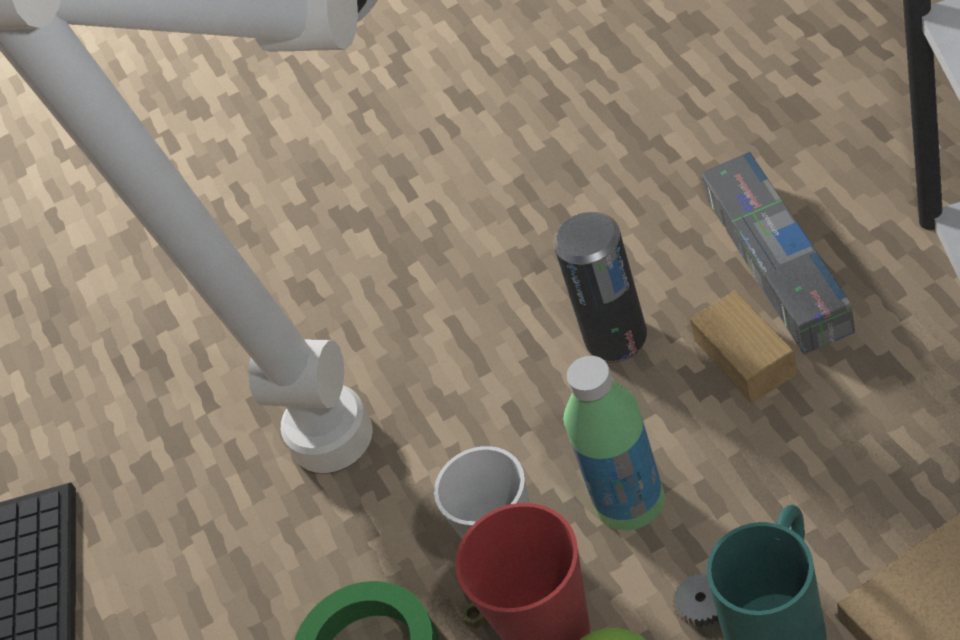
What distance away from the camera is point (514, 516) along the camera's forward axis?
121.9 cm

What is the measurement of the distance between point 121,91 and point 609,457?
80.4 cm

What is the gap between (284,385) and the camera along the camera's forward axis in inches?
52.71

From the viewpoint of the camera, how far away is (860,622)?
118.5 cm

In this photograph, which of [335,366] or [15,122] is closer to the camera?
[335,366]

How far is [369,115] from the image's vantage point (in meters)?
1.68

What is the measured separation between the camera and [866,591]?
1.20m

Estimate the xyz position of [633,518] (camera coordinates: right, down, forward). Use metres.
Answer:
(0.116, 0.150, 1.297)

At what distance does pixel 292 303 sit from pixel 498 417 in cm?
24.8

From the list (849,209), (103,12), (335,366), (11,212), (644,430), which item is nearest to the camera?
(103,12)

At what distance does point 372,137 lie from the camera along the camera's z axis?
1655mm

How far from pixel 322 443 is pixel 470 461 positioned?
15.9cm

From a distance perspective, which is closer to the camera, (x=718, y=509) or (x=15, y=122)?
(x=718, y=509)

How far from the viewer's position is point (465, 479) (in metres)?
1.29

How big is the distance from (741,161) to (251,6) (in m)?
0.51

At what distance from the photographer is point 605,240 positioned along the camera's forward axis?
1318 millimetres

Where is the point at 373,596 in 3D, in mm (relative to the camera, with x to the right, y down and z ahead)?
(-81, 210, 1300)
